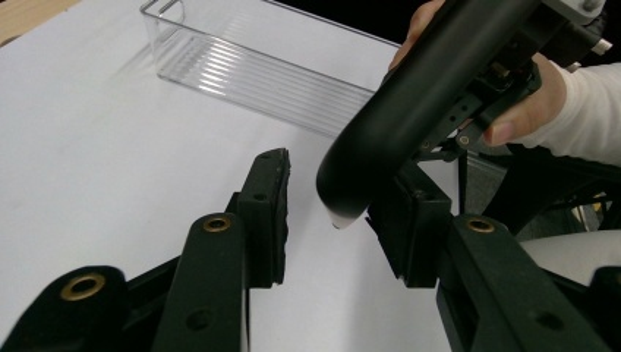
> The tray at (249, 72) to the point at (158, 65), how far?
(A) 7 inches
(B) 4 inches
(B)
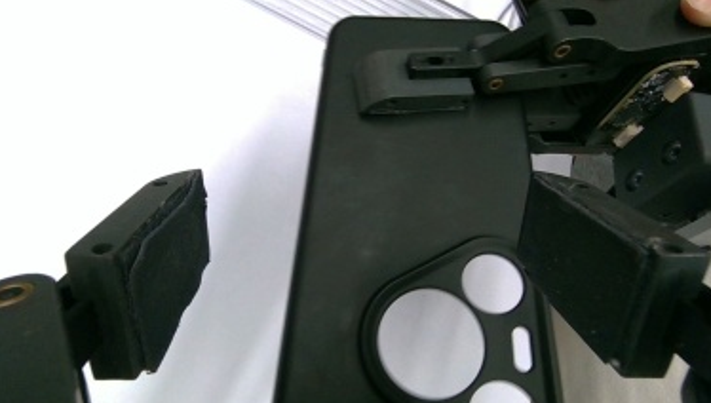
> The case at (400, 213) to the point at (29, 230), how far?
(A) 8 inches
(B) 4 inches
(A)
